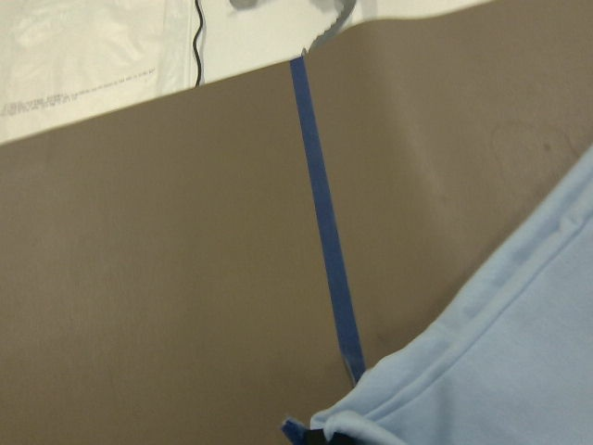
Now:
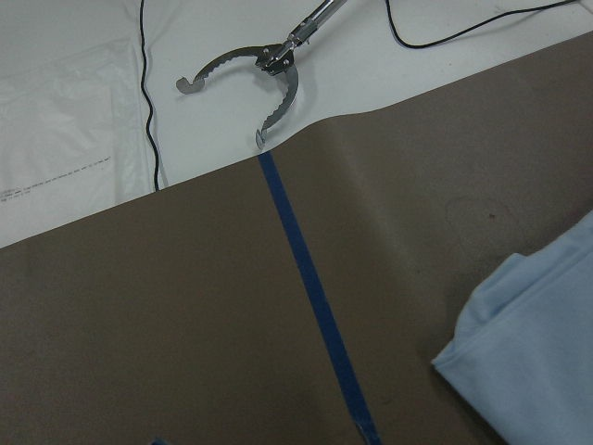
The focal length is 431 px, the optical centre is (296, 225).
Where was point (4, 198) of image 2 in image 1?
[52, 103]
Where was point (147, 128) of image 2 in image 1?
[195, 42]
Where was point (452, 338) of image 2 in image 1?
[470, 277]
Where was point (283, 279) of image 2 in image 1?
[293, 193]
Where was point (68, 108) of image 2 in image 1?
[122, 17]
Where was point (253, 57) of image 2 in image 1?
out of view
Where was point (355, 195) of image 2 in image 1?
[388, 110]
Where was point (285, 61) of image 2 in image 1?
out of view
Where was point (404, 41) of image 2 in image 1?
out of view
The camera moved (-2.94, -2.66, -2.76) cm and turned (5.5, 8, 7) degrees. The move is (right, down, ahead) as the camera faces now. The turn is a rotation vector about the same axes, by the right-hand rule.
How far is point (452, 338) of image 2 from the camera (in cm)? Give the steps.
Same point in image 1: (470, 277)
Lens distortion: small
Without the rotation = (470, 277) rotated by (-5.5, -8, -7) degrees = (413, 299)
Shift in x = 413 - 452 = -39 px
Pixels from centre = 413 - 296 = 117 px
Depth = (focal length * move right - pixels from centre * move ahead) / shift = (431 * (-2.94) - 117 * (-2.76)) / (-39) = (-1267.14 - (-322.92)) / (-39) = -944.22 / (-39) = 24.2 cm
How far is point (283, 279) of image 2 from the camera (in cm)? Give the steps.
Same point in image 1: (293, 193)
Lens distortion: small
Without the rotation = (293, 193) rotated by (-5.5, -8, -7) degrees = (231, 239)
Shift in x = 231 - 283 = -52 px
Pixels from centre = 231 - 296 = -65 px
Depth = (focal length * move right - pixels from centre * move ahead) / shift = (431 * (-2.94) - (-65) * (-2.76)) / (-52) = (-1267.14 - 179.4) / (-52) = -1446.54 / (-52) = 27.8 cm
